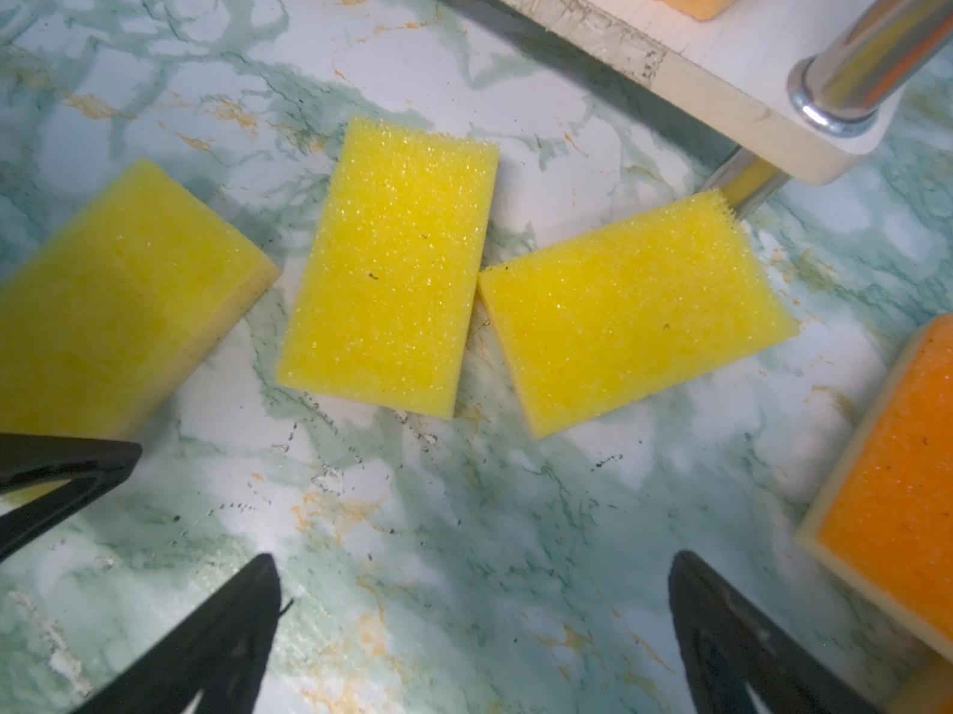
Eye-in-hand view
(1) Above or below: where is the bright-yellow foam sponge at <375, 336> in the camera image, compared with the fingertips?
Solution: In the camera image, the bright-yellow foam sponge at <375, 336> is above the fingertips.
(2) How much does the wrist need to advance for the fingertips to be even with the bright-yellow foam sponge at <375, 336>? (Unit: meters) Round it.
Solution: 0.08 m or so.
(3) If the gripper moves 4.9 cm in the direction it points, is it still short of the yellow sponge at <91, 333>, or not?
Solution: yes
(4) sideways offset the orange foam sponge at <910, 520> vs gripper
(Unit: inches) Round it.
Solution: 6 in to the right, roughly.
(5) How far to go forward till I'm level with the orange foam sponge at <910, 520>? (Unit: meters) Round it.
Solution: 0.04 m ahead.
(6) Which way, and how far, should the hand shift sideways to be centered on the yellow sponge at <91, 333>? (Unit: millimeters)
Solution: Maybe 141 mm to the left.
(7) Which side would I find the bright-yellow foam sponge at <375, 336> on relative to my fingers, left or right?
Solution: The bright-yellow foam sponge at <375, 336>? left.
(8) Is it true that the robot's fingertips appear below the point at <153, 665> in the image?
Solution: No.
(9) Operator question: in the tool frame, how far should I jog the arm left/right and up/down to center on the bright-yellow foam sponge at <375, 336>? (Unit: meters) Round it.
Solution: Go 0.04 m to the left and 0.02 m up.
